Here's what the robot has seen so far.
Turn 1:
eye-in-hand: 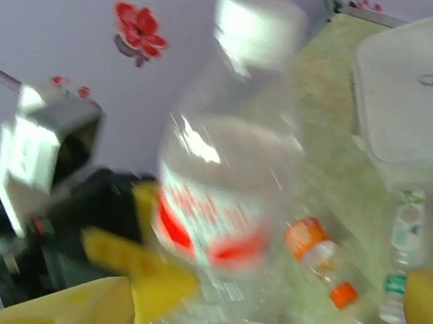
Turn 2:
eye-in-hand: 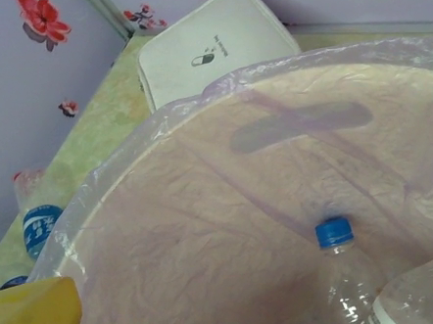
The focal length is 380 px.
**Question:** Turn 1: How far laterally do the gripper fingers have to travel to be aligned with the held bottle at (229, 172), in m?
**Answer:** 0.015 metres left

